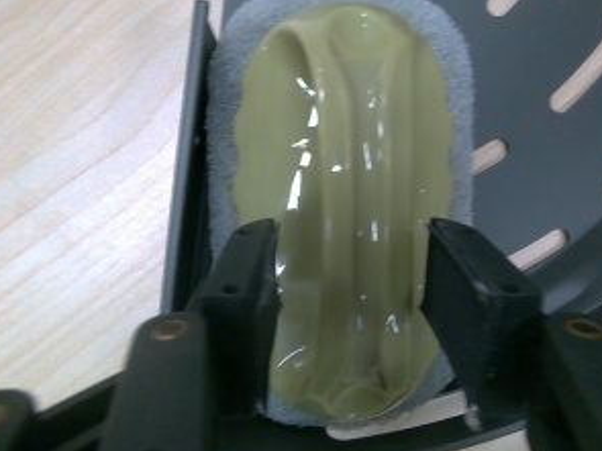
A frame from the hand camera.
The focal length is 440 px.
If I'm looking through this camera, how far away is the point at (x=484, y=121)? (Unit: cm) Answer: around 15.4 centimeters
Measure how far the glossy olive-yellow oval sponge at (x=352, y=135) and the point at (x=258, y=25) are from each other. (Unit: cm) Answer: around 5.9 centimeters
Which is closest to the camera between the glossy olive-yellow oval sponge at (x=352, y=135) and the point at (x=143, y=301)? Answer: the glossy olive-yellow oval sponge at (x=352, y=135)
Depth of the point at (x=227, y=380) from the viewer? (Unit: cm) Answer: around 7.5 centimeters
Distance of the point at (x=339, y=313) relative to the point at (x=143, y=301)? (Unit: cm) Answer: around 8.7 centimeters
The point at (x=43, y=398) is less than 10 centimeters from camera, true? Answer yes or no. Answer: no
